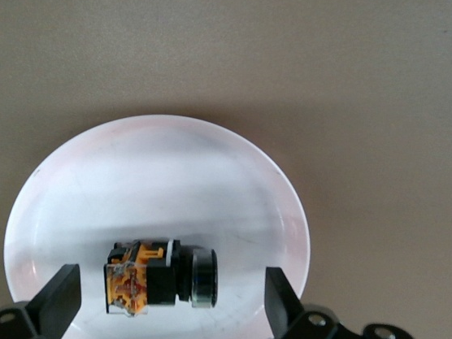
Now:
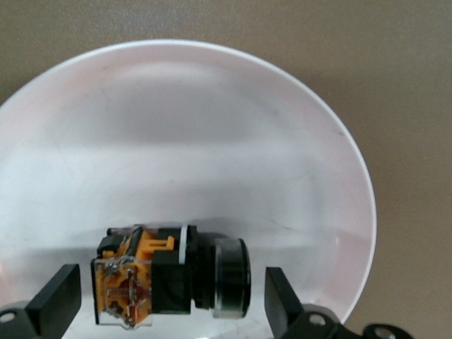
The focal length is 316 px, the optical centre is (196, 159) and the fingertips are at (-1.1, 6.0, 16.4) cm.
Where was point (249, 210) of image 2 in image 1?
[219, 228]
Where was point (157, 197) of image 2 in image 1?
[150, 220]
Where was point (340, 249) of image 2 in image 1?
[288, 255]
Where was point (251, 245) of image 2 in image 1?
[221, 254]
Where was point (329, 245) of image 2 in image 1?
[280, 253]
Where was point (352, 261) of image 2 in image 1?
[296, 264]
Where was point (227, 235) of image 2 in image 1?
[202, 246]
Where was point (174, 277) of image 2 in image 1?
[163, 276]
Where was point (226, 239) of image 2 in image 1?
[201, 249]
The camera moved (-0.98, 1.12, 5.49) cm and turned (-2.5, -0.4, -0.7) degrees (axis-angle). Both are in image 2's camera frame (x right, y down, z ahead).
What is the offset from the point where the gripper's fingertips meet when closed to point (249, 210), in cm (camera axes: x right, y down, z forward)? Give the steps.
Match in image 1: (219, 228)
Lens distortion: small
Without the rotation = (219, 228) rotated by (2.5, 0.4, 0.7) degrees = (220, 214)
Shift in x = 220 - 249 = -29 px
Pixels from centre = 220 - 196 = 24 px
Depth = (focal length × move right - pixels from centre × move ahead) / shift = (316 × (-0.98) - 24 × 5.49) / (-29) = (-309.68 - 131.76) / (-29) = -441.44 / (-29) = 15.2 cm
Right of the camera = (x - centre x) × depth / focal length = (249 - 196) × 15.2 / 316 = 2.5 cm
Down from the camera = (y - centre y) × depth / focal length = (210 - 159) × 15.2 / 316 = 2.5 cm
Offset = (right, down, depth) - fingertips = (2.5, 2.5, 15.2) - (-1.1, 6.0, 16.4) = (3.6, -3.5, -1.2) cm
If I closed now, would that point be between the fingertips? no
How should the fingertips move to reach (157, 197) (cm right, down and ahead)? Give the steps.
Match in image 1: (150, 220)
Lens distortion: small
Without the rotation = (150, 220) rotated by (2.5, 0.4, 0.7) degrees = (152, 205)
Shift in y = 205 - 197 = 8 px, too small to triangulate
Depth by eye ≈ 14.7 cm
Right of the camera = (x - centre x) × depth / focal length = (157 - 196) × 14.7 / 316 = -1.8 cm
Down from the camera = (y - centre y) × depth / focal length = (197 - 159) × 14.7 / 316 = 1.8 cm
Offset = (right, down, depth) - fingertips = (-1.8, 1.8, 14.7) - (-1.1, 6.0, 16.4) = (-0.7, -4.2, -1.7) cm
If I closed now, would that point be between the fingertips? no
